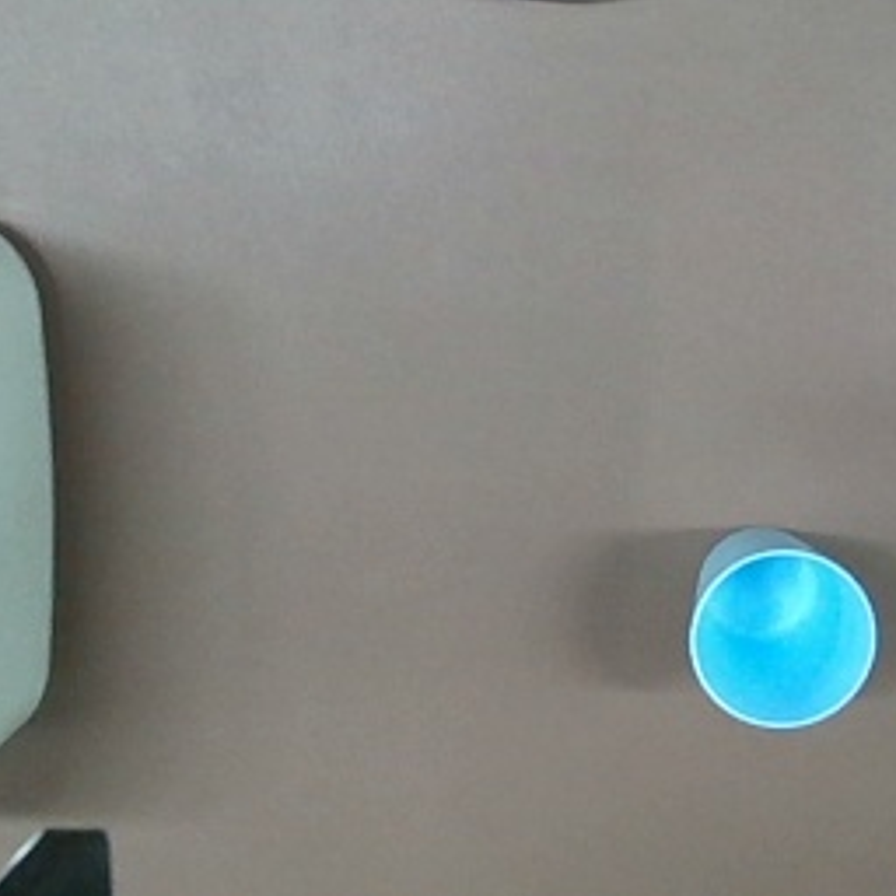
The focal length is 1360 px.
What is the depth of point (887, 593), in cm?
64.7
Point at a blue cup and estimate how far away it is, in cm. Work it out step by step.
Position in the image: (785, 617)
Edge pixels: (691, 628), (876, 628)
Size in pixels = 876 - 691 = 185 px
Actual size ~ 8.5 cm
Distance from the camera = focal length * actual size / size in pixels = 1360 * 8.5 / 185 = 62.5 cm
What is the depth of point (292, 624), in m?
0.65
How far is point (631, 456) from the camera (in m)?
0.64
